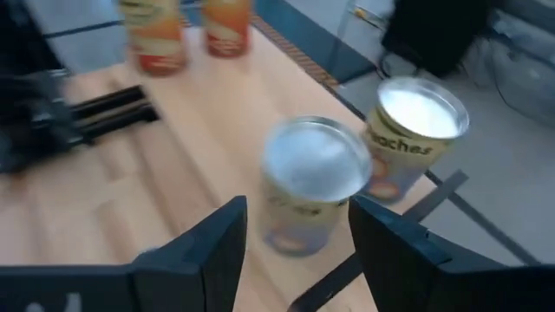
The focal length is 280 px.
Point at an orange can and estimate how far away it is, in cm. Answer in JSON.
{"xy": [153, 16], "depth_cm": 29.2}
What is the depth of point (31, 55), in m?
0.689
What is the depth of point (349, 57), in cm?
200.6
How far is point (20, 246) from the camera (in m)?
0.355
